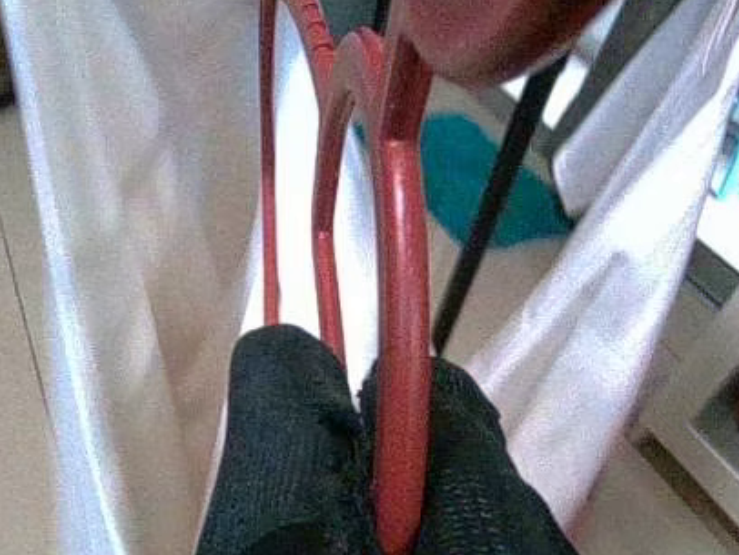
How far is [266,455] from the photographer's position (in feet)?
0.218

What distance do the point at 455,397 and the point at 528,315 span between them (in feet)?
1.014

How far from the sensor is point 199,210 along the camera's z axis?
19.3 cm

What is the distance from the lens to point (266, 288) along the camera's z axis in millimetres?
181

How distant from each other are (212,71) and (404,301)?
0.136 metres

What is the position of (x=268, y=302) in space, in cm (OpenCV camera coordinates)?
(-2.5, 0.6, 18.0)

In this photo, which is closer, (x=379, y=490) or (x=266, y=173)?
(x=379, y=490)

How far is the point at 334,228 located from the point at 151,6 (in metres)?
0.078

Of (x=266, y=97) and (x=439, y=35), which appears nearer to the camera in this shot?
(x=439, y=35)

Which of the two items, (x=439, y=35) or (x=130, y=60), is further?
(x=130, y=60)

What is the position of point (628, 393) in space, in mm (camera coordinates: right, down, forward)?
(126, 57, 370)

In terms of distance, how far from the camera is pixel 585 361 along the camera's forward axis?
0.370 meters

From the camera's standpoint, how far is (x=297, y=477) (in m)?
0.063

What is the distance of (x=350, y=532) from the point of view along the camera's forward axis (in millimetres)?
60

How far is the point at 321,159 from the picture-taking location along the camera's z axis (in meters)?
0.115

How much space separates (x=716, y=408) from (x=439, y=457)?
3.869 feet

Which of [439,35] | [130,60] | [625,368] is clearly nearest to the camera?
[439,35]

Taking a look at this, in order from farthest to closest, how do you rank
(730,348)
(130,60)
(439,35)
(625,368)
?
1. (730,348)
2. (625,368)
3. (130,60)
4. (439,35)

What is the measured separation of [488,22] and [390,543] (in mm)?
42

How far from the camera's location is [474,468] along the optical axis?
0.068 metres

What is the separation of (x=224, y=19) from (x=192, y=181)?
0.041 metres

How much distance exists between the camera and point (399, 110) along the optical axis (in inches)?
2.70

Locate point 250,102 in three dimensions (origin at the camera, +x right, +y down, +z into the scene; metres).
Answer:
(-0.031, -0.044, 0.188)
